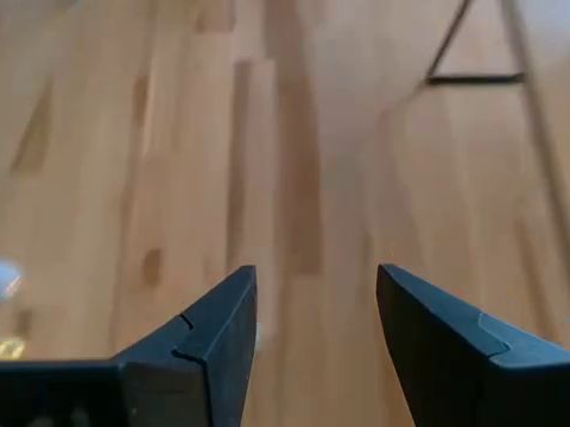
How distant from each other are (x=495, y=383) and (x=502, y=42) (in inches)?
18.64

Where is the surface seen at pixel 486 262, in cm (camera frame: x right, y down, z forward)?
(18.2, 4.4, 34.5)

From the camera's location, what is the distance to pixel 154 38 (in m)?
0.426

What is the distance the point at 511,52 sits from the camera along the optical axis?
417mm

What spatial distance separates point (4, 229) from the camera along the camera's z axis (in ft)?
1.164

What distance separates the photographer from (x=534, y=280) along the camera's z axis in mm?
340

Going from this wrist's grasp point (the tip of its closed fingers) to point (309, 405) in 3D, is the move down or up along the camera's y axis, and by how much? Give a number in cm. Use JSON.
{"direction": "down", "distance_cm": 13.6}

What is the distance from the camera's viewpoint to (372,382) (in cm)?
31.4

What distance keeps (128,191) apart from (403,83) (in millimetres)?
300

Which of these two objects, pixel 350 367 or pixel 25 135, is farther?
pixel 25 135

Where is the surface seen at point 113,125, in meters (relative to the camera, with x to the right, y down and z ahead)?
(-0.175, -0.090, 0.391)

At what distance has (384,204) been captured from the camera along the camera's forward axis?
0.362 meters

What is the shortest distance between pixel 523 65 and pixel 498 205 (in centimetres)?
17.0

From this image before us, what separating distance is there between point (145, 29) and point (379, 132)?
285 mm

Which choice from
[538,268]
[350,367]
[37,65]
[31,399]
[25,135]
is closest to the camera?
[31,399]

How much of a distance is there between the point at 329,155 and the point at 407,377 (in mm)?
307

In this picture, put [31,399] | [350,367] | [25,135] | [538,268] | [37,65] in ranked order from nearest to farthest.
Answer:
[31,399] < [350,367] < [538,268] < [25,135] < [37,65]

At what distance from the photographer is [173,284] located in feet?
1.113

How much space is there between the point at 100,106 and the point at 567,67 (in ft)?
1.638

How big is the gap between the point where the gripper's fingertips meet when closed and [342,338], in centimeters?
23.6

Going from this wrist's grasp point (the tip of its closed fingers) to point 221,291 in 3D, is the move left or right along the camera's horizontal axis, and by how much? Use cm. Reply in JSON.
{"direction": "left", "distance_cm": 2.5}

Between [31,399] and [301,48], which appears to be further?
[301,48]

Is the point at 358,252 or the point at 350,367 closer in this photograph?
the point at 350,367

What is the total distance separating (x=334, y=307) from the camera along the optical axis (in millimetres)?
333

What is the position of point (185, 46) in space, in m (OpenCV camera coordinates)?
(-0.109, -0.184, 0.422)

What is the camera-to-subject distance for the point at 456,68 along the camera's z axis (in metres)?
0.411

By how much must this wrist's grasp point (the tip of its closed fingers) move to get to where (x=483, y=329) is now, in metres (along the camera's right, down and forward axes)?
(0.024, 0.002, -0.041)
